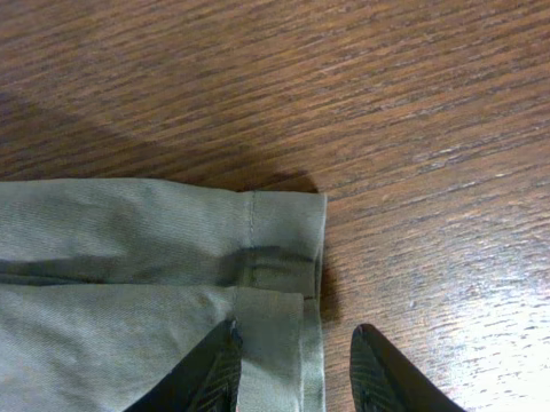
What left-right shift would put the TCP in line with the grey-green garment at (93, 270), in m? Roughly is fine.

0.06 left

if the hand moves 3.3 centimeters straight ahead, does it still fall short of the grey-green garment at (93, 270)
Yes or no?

no

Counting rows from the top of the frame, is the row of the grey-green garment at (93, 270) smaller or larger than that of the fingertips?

smaller

